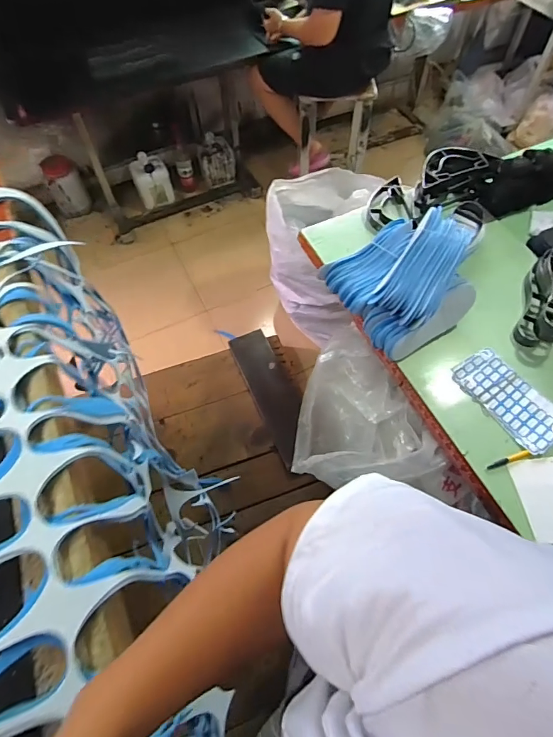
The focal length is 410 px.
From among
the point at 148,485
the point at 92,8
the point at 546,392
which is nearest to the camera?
the point at 148,485

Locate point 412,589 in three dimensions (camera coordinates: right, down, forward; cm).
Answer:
(6.2, 10.0, 19.1)

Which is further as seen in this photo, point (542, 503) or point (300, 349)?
point (300, 349)

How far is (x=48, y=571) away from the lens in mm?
452

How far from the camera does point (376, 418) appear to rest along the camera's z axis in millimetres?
916

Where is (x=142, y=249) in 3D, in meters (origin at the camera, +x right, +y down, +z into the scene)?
(-0.712, -0.639, 2.163)

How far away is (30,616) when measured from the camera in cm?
42.6

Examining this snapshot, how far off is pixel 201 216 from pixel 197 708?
2171mm

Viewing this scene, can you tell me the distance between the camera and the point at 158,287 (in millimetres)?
2061

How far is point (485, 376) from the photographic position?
2.974ft

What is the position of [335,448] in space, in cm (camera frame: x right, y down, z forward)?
(14.5, 19.4, 101.7)

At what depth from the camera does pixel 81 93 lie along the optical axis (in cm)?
198.4

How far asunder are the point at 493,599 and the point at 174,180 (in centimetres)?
249.0

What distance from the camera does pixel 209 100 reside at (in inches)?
87.02

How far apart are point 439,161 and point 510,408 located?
72.3cm

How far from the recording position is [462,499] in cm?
88.5

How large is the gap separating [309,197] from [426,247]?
700mm

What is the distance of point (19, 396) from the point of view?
0.597 m

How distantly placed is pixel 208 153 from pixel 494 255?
163.8 centimetres

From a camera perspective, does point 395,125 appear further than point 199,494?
Yes

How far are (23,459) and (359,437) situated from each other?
0.677 metres

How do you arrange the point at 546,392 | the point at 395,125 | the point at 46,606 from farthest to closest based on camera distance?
the point at 395,125
the point at 546,392
the point at 46,606

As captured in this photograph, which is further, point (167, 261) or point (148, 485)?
point (167, 261)
